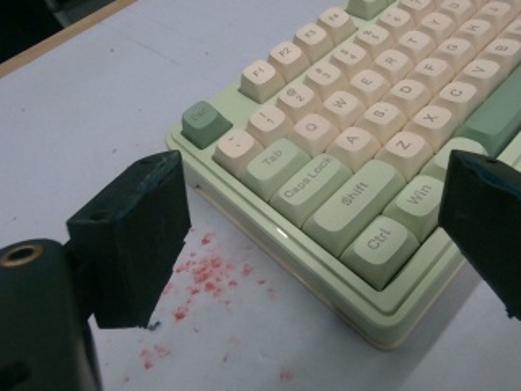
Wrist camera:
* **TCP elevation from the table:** 5.4 cm
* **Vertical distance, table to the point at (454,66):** 2.8 cm
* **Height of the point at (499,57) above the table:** 2.9 cm
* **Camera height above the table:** 13.6 cm
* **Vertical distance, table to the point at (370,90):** 3.0 cm
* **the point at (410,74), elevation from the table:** 2.9 cm
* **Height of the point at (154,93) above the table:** 0.0 cm
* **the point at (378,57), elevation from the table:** 3.2 cm
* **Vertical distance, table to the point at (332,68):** 3.5 cm
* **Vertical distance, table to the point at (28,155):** 0.0 cm
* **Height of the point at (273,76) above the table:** 3.6 cm
